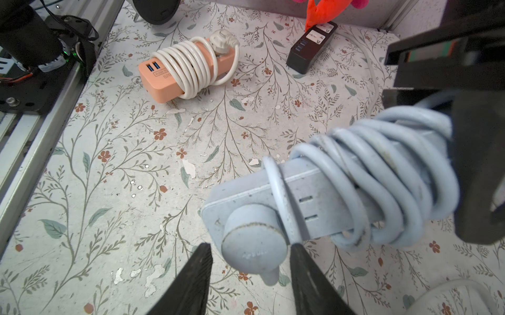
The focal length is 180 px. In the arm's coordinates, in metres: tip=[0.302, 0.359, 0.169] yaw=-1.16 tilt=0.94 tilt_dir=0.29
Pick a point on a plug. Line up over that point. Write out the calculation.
Plug: pixel (254, 239)
Where the gripper would land: (251, 254)
Error right in the picture ~ 0.000 m
Error up in the picture ~ 0.007 m
Picture right, in the arm's axes = (cos(yaw), sin(yaw)) = (cos(-1.16), sin(-1.16)) = (0.399, -0.917)
Picture up, in the arm's axes = (-sin(yaw), cos(yaw)) = (0.917, 0.399)
Move = error right * picture right + error up * picture up = 0.000 * (0.399, -0.917) + 0.007 * (0.917, 0.399) = (0.006, 0.003) m
Goal = tip + move = (0.302, 0.359) + (0.006, 0.003) = (0.308, 0.362) m
Length of the move = sqrt(0.006**2 + 0.003**2) = 0.007 m
Lined up before moving (within 0.02 m)? 0.007 < 0.02, so yes
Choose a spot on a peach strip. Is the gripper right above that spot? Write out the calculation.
Peach strip: pixel (161, 79)
Where the gripper would land: (251, 254)
Error right in the picture ~ -0.117 m
Error up in the picture ~ 0.205 m
Picture right, in the arm's axes = (cos(yaw), sin(yaw)) = (cos(-1.16), sin(-1.16)) = (0.399, -0.917)
Picture up, in the arm's axes = (-sin(yaw), cos(yaw)) = (0.917, 0.399)
Move = error right * picture right + error up * picture up = -0.117 * (0.399, -0.917) + 0.205 * (0.917, 0.399) = (0.141, 0.189) m
Goal = tip + move = (0.302, 0.359) + (0.141, 0.189) = (0.443, 0.548) m
Length of the move = sqrt(0.141**2 + 0.189**2) = 0.236 m
Lined up (within 0.02 m)? 0.236 >= 0.02, so no
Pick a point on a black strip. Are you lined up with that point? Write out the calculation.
Black strip: pixel (308, 52)
Where the gripper would land: (251, 254)
Error right in the picture ~ 0.136 m
Error up in the picture ~ 0.341 m
Picture right, in the arm's axes = (cos(yaw), sin(yaw)) = (cos(-1.16), sin(-1.16)) = (0.399, -0.917)
Picture up, in the arm's axes = (-sin(yaw), cos(yaw)) = (0.917, 0.399)
Move = error right * picture right + error up * picture up = 0.136 * (0.399, -0.917) + 0.341 * (0.917, 0.399) = (0.367, 0.011) m
Goal = tip + move = (0.302, 0.359) + (0.367, 0.011) = (0.669, 0.370) m
Length of the move = sqrt(0.367**2 + 0.011**2) = 0.367 m
Lined up (within 0.02 m)? 0.367 >= 0.02, so no
